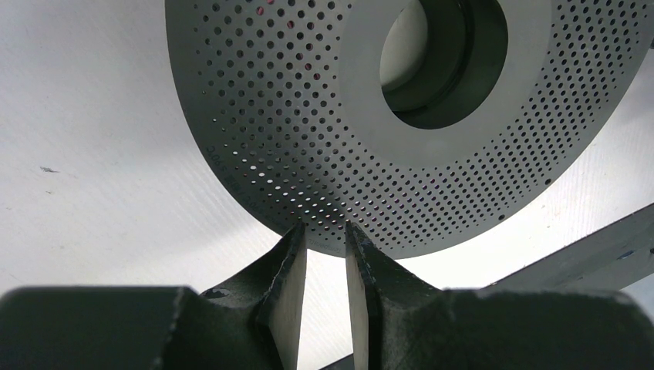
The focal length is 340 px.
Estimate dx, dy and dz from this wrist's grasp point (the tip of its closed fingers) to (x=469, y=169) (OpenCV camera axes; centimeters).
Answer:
(7.0, -3.3, 1.4)

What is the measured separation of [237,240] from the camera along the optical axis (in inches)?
8.83

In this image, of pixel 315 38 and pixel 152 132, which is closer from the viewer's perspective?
pixel 315 38

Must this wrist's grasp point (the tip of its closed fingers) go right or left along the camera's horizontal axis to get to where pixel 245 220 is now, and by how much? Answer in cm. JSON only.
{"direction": "left", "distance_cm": 5.7}

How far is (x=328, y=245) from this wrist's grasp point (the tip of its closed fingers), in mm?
21

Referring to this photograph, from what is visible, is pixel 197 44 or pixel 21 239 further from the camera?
pixel 21 239

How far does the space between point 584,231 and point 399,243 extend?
263 mm

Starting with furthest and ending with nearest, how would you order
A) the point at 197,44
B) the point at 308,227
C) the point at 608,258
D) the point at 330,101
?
the point at 608,258
the point at 308,227
the point at 330,101
the point at 197,44

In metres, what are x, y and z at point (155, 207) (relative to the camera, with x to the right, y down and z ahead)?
(-0.109, 0.006, 0.197)

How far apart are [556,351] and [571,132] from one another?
180 mm

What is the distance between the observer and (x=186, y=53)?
0.109 meters

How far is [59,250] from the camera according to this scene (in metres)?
0.193

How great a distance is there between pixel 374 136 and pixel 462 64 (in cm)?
6.7

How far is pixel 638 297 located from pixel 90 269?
616 mm

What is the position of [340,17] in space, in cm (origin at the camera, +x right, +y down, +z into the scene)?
(0.3, -6.5, 11.5)

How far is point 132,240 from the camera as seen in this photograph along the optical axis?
0.203 metres

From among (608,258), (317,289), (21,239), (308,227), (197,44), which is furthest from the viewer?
(608,258)

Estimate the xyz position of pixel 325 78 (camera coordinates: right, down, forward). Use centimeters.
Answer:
(-0.3, -4.6, 12.4)

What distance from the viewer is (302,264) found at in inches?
4.38

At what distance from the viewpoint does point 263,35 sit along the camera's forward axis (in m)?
0.111

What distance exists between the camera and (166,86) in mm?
168

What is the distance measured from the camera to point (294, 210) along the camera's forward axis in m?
0.152

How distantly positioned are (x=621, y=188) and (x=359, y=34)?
1.080ft

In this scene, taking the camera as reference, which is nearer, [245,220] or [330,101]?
[330,101]

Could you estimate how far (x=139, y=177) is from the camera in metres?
0.186

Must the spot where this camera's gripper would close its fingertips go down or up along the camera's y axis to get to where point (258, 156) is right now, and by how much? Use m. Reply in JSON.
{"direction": "up", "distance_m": 0.035}

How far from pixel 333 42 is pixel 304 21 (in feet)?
0.042
